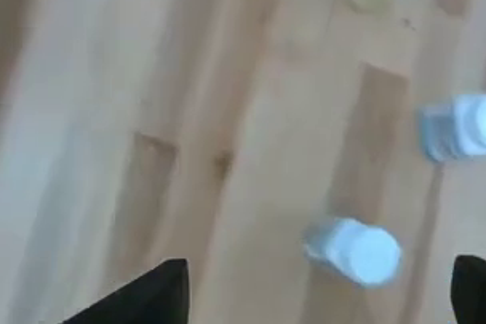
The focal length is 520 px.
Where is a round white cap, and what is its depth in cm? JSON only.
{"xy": [370, 260], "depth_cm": 36.2}
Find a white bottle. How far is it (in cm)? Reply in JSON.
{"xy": [469, 128], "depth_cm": 40.3}
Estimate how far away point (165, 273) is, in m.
0.097
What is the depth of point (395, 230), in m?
0.463
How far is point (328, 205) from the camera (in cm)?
44.7
